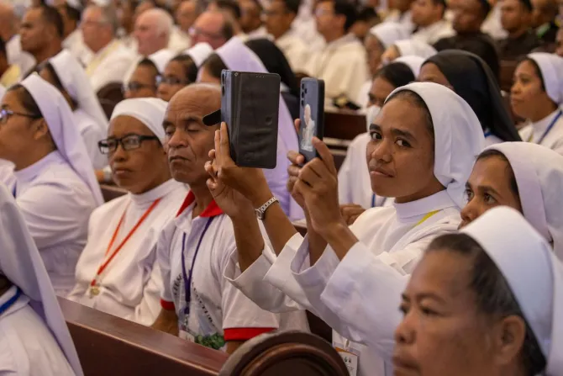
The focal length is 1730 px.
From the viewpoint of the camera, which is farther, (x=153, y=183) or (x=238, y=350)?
(x=153, y=183)

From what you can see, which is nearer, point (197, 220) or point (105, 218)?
point (197, 220)

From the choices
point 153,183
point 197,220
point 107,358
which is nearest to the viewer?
point 107,358

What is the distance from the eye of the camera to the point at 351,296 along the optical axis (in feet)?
15.6

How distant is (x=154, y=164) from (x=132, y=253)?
1.87ft

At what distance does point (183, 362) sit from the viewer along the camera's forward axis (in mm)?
5133

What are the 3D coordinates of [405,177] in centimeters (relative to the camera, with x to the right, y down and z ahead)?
(41, -4, 574)

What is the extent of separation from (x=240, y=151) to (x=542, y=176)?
0.90 metres

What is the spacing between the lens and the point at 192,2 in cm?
2514

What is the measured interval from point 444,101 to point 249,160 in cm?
100

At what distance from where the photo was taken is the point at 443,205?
5891mm

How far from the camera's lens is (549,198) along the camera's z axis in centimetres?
506

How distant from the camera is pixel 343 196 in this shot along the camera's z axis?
12047 millimetres

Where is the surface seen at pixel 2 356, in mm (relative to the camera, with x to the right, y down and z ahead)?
(-817, 492, 5062)

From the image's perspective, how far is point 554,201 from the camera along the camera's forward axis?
508 centimetres

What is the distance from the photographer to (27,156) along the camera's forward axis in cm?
987

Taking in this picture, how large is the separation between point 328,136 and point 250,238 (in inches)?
347

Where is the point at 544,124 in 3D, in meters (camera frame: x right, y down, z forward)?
(1.82, -0.44, 11.95)

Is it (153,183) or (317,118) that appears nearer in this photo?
(317,118)

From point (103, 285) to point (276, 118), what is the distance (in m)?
3.49

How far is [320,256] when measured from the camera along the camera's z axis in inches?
201

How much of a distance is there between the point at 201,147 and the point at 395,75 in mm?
3619

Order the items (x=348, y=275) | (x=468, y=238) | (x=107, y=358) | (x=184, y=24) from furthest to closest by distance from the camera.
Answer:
(x=184, y=24) → (x=107, y=358) → (x=348, y=275) → (x=468, y=238)
